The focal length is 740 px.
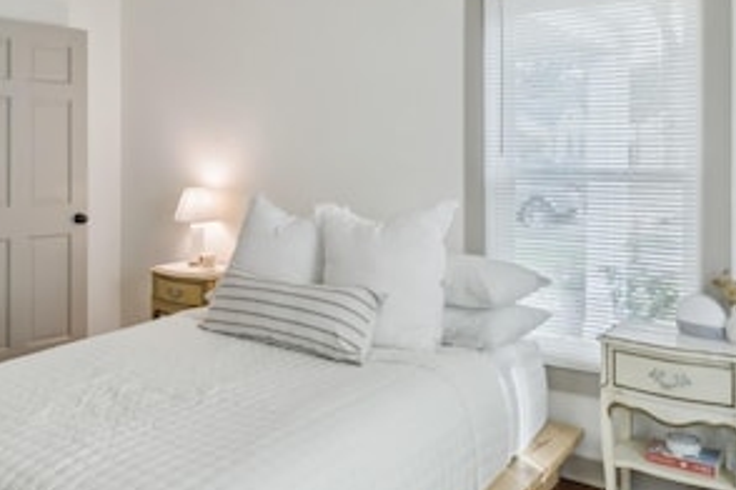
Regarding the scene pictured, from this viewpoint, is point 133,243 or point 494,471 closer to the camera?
point 494,471

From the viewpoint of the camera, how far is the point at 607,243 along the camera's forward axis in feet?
10.2

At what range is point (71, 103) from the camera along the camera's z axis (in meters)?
4.41

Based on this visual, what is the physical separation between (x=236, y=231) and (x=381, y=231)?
1.51 meters

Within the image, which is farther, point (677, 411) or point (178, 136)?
point (178, 136)

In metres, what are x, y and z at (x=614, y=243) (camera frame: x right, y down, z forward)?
(1.00, -0.02, 3.08)

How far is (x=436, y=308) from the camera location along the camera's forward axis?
9.47 ft

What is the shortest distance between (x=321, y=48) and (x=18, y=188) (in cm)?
198

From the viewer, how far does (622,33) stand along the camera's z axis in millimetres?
2950

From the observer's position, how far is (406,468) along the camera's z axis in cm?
218

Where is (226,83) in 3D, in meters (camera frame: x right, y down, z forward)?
(-0.83, -0.95, 4.17)

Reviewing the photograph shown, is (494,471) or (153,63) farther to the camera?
(153,63)

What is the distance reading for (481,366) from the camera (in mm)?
2742

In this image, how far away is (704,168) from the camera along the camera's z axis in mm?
2804

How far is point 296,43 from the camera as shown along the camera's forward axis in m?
3.83

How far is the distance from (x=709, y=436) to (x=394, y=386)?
1.32 metres

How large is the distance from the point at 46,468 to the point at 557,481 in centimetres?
213

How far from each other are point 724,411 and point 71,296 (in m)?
3.60

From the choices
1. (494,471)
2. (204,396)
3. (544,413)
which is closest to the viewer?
(204,396)

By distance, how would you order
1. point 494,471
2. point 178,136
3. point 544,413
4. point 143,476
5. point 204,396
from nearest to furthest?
point 143,476, point 204,396, point 494,471, point 544,413, point 178,136

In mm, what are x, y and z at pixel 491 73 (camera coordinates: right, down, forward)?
(556, -785, 3280)

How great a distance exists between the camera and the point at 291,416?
6.89 feet

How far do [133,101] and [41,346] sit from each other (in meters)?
1.61
